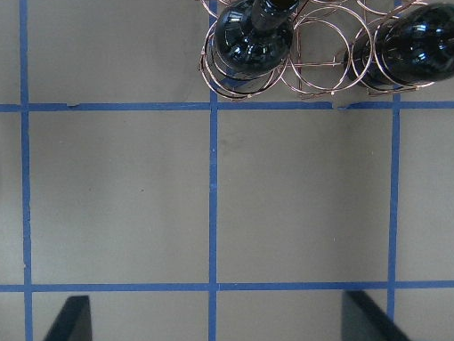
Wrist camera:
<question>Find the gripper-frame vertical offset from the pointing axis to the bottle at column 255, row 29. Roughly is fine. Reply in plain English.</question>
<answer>The up/down offset of the bottle at column 255, row 29 from the tool axis, in the tool frame, is 141 mm up.</answer>
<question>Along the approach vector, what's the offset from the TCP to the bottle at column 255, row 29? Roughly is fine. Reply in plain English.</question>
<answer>The forward offset of the bottle at column 255, row 29 from the gripper's fingertips along the approach axis is 194 mm.</answer>
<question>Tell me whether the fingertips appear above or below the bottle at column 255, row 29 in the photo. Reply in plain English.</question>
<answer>In the photo, the fingertips are below the bottle at column 255, row 29.</answer>
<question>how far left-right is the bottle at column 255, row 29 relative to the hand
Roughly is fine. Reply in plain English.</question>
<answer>Measured sideways from the fingers, the position of the bottle at column 255, row 29 is 47 mm to the right.</answer>
